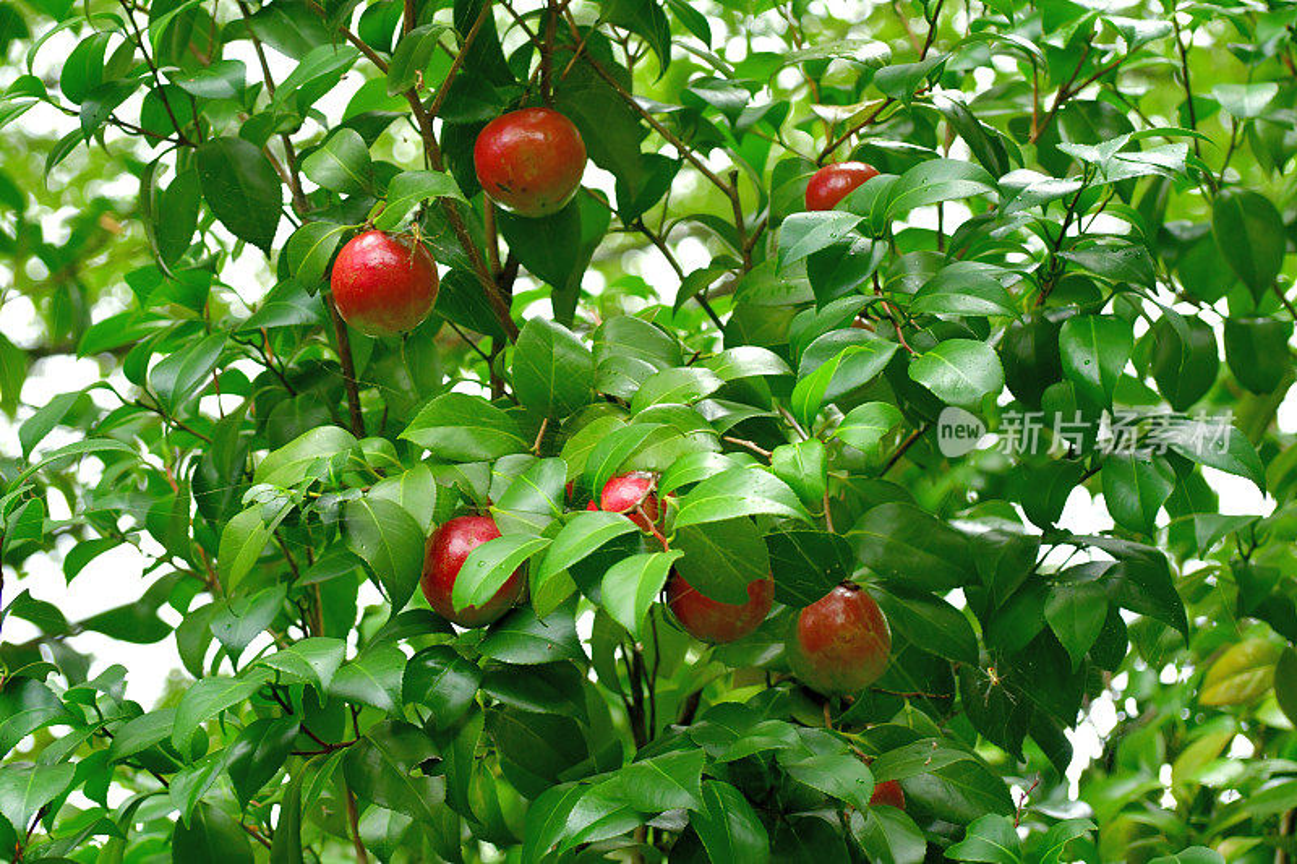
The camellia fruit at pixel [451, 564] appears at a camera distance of 109 cm.
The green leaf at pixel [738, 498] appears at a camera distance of 96 cm.
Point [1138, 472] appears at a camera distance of 119 cm.
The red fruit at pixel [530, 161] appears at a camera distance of 121 cm.
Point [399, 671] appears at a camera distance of 107 cm.
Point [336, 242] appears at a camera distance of 119 cm.
